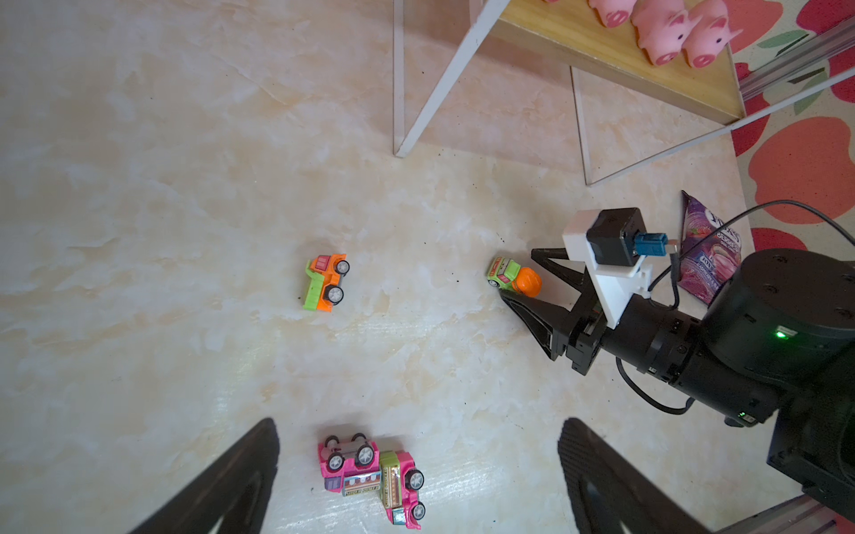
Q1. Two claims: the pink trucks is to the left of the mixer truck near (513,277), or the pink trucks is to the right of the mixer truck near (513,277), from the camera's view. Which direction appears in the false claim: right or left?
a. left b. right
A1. b

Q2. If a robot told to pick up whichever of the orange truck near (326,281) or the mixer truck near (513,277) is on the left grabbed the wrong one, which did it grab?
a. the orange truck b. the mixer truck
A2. b

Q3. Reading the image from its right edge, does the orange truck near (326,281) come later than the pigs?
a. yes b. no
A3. a

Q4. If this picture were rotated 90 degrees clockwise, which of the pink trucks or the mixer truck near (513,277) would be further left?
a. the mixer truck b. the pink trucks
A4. b

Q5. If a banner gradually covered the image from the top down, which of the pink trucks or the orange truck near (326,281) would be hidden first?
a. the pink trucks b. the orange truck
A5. b

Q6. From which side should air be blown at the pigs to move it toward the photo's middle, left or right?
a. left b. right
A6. b

